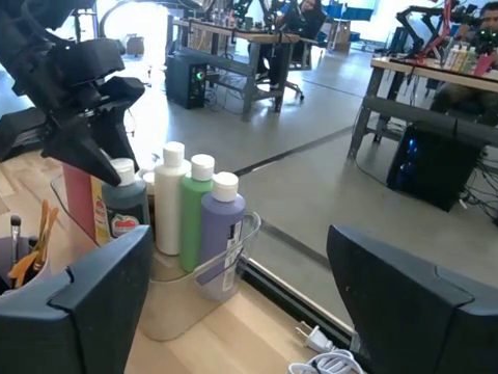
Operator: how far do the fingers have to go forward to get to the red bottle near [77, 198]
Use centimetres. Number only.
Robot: 30.5
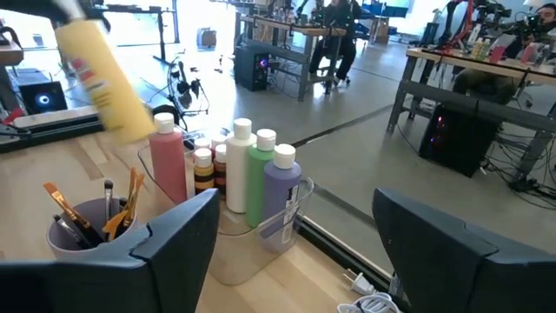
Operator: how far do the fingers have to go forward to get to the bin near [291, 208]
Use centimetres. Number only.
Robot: 23.2
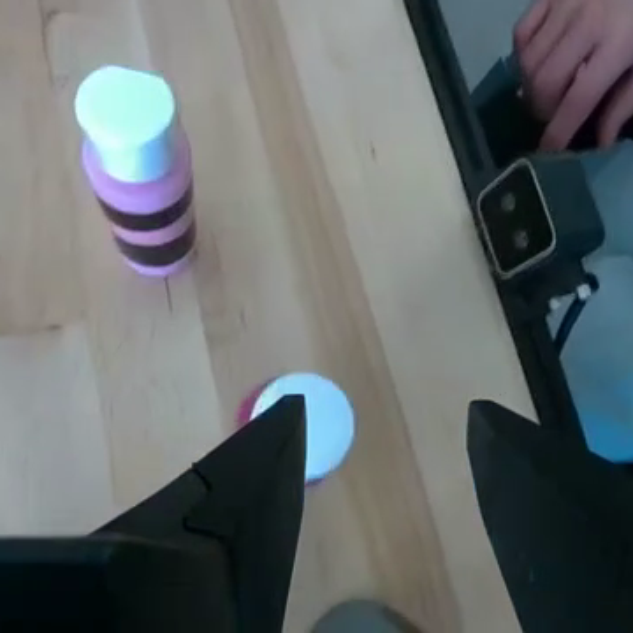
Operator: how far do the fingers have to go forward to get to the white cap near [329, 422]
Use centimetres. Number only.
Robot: 3.3
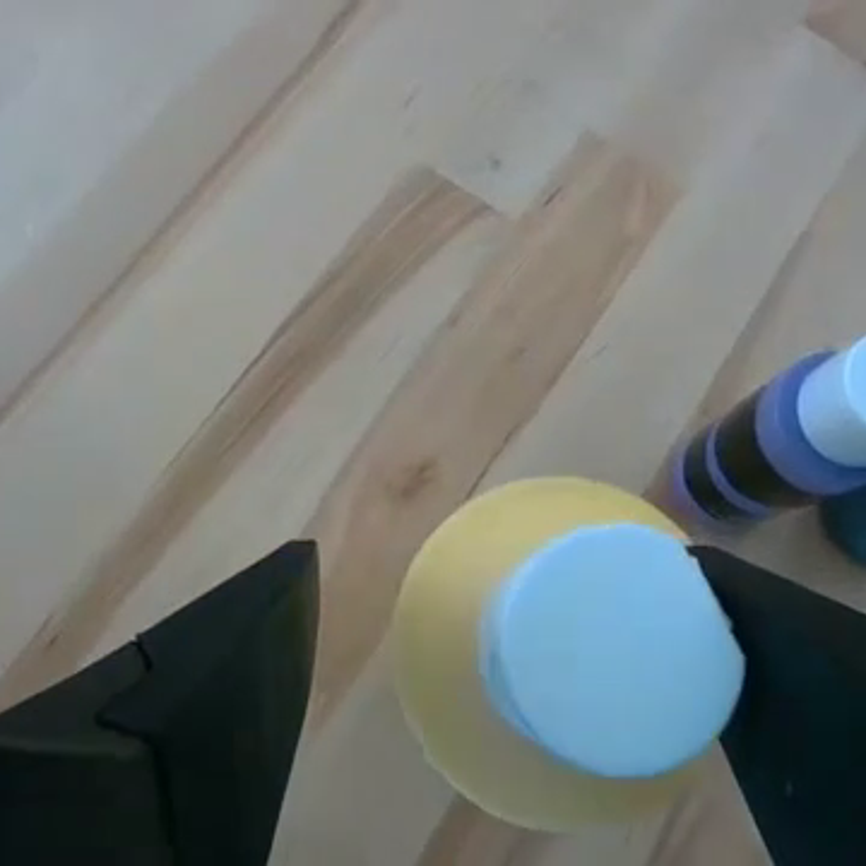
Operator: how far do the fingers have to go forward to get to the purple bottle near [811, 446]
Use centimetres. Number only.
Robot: 7.1
